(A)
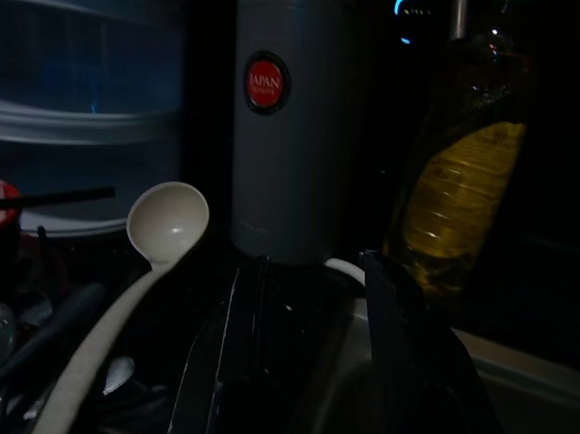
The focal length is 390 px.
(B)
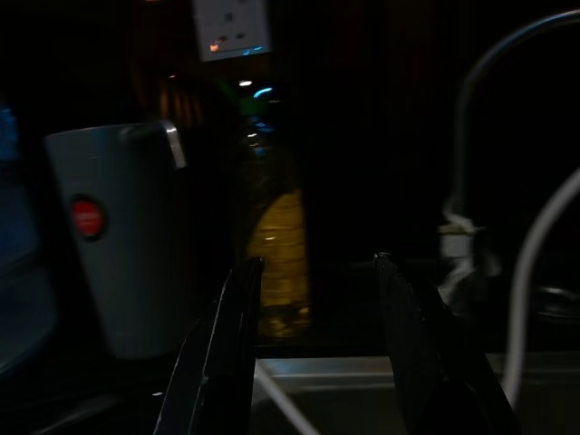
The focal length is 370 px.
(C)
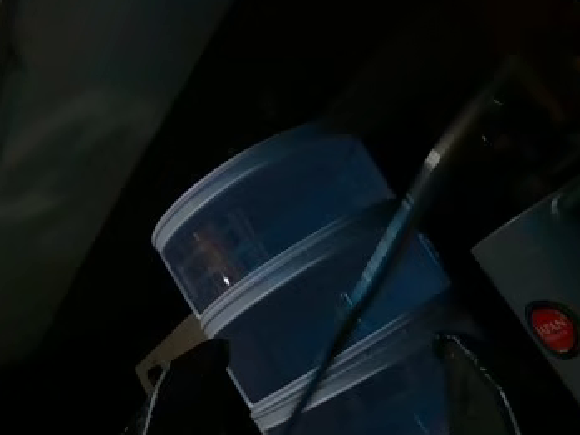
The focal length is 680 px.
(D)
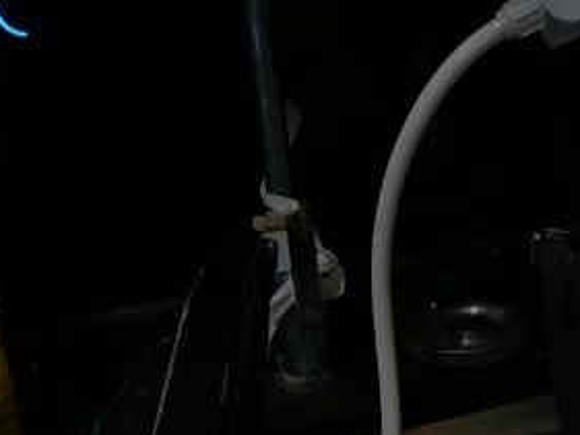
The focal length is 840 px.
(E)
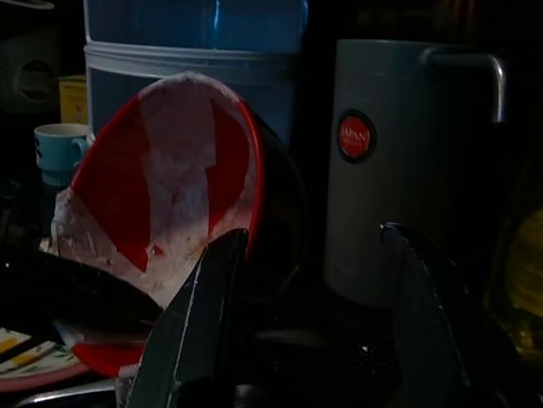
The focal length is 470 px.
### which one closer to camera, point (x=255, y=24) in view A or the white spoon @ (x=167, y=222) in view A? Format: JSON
{"value": "point (x=255, y=24) in view A"}

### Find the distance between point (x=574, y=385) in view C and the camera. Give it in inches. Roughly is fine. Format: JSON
{"value_in": 19}

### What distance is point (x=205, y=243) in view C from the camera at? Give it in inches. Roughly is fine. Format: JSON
{"value_in": 24}

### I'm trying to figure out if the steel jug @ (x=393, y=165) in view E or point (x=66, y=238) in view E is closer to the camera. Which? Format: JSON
{"value": "point (x=66, y=238) in view E"}

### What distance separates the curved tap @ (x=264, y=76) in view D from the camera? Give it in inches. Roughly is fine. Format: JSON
{"value_in": 18}

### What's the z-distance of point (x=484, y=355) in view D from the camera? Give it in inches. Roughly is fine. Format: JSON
{"value_in": 20}

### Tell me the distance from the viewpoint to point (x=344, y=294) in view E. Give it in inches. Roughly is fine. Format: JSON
{"value_in": 18}

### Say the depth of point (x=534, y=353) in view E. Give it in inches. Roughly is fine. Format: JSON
{"value_in": 16}

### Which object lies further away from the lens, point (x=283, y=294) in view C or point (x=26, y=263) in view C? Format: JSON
{"value": "point (x=26, y=263) in view C"}

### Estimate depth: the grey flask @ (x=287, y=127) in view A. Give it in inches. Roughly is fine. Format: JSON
{"value_in": 12}

